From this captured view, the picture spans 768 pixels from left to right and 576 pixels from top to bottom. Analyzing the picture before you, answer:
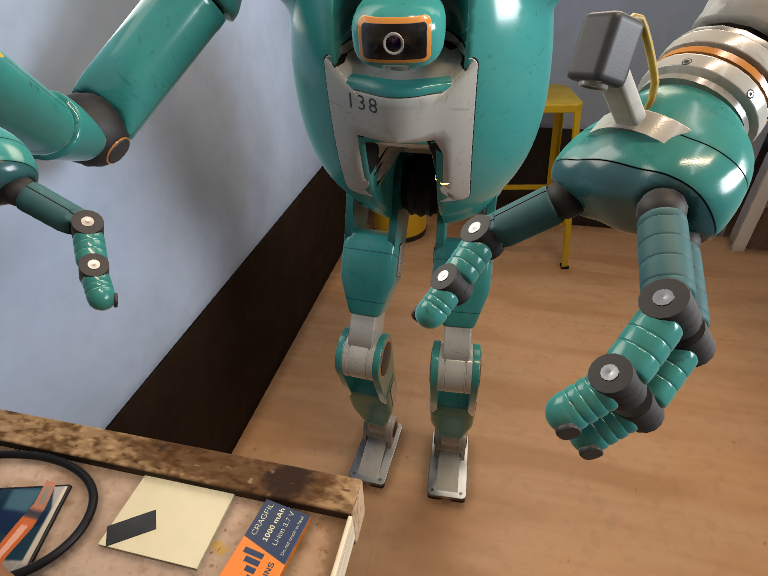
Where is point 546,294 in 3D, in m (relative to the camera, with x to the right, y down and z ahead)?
(0.627, 0.025, 1.895)

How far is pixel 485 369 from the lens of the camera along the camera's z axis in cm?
158.7

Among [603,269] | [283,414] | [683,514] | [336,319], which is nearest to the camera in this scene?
[683,514]

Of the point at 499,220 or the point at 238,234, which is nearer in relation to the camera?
the point at 499,220

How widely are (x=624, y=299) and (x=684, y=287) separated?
1861mm

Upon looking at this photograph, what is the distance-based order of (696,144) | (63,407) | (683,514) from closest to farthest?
(696,144), (63,407), (683,514)

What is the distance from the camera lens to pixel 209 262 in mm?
1158

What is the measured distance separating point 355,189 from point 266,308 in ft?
2.56

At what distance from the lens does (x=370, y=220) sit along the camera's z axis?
2410 mm

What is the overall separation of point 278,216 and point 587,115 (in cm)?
137.0

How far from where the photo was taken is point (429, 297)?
0.28 metres

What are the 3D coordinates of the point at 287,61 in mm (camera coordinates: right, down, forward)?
(-284, -666, 1444)

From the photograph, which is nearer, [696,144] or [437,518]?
[696,144]

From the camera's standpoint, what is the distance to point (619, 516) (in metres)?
1.19

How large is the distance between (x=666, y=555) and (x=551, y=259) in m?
1.22

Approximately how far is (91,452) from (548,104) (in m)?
1.72

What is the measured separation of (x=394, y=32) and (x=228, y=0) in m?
0.26

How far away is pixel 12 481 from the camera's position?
35.3 cm

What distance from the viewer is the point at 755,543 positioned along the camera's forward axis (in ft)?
3.69

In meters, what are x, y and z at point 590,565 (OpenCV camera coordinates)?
(0.461, 0.620, 1.097)

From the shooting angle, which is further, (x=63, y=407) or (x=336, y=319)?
(x=336, y=319)

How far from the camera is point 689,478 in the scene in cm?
126.0

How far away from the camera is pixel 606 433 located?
192 mm
